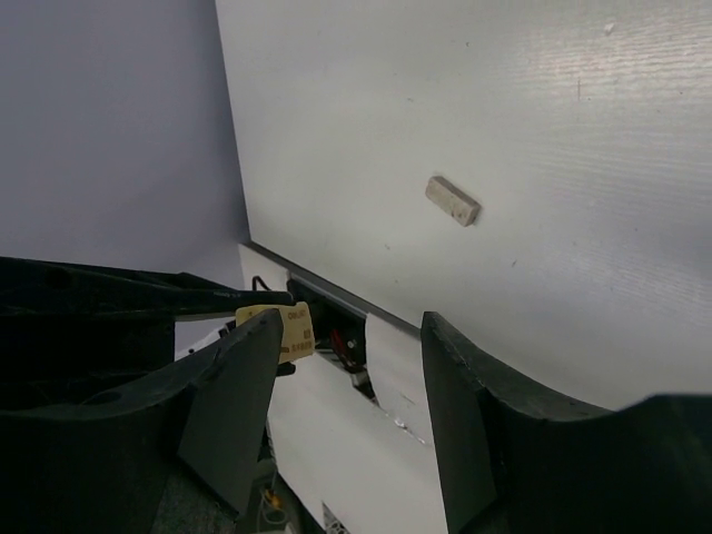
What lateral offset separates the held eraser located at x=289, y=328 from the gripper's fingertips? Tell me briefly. Roughly 2.2 centimetres left.
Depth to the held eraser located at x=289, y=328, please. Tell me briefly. About 16.2 centimetres from the camera.
